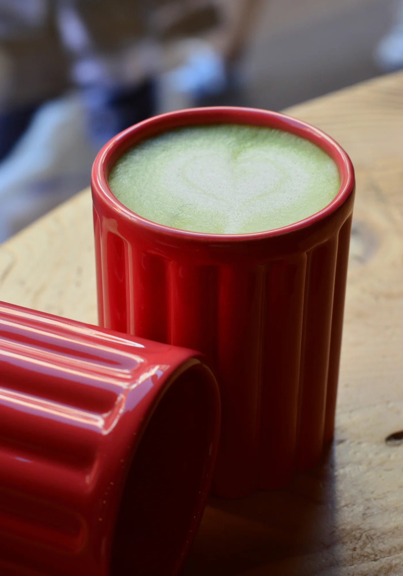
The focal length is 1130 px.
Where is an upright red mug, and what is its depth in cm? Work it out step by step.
Location: (238, 306)
Edges: (155, 118), (307, 467)
Apparent size = sqrt((307 - 155)^2 + (467 - 118)^2) = 381 px
True size: about 11.3 cm
Distance from the camera = focal length * true size / apparent size = 1130 * 11.3 / 381 = 33.5 cm
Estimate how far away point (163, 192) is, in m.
0.349
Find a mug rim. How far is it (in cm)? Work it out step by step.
Location: (217, 117)
Edges: (93, 166), (351, 163)
Apparent size = sqrt((351 - 93)^2 + (166 - 163)^2) = 258 px
True size: about 8.3 cm
Distance from the camera = focal length * true size / apparent size = 1130 * 8.3 / 258 = 36.4 cm
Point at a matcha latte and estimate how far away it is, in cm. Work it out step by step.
Location: (224, 179)
Edges: (108, 179), (338, 179)
Apparent size = 338 - 108 = 230 px
True size: about 7.2 cm
Distance from the camera = focal length * true size / apparent size = 1130 * 7.2 / 230 = 35.4 cm
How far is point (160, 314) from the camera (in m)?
0.337
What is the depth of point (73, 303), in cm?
42.9
